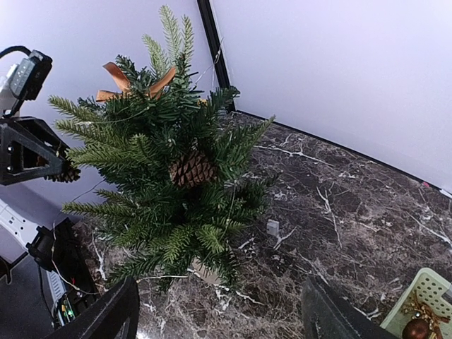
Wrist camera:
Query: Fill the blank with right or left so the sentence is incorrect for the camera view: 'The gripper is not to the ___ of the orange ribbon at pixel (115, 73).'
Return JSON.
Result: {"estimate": "right"}
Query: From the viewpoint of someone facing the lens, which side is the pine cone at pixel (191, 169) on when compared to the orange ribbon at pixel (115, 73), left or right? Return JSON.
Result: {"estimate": "left"}
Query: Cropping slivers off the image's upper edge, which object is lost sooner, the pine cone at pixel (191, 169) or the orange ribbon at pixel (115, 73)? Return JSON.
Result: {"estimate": "the orange ribbon"}
